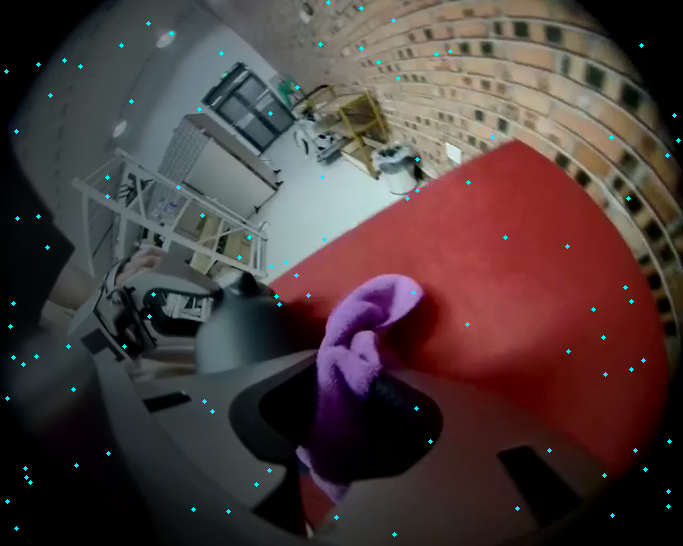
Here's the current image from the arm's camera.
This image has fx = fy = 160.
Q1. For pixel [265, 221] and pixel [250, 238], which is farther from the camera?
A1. Pixel [265, 221].

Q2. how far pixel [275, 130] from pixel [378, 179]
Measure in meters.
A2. 4.70 meters.

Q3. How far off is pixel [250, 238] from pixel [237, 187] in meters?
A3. 1.03 meters.

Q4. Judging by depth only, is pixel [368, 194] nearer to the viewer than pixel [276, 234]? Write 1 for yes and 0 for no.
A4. 1

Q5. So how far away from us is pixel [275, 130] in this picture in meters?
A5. 3.65 meters.

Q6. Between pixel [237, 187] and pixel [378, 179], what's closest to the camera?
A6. Pixel [378, 179].

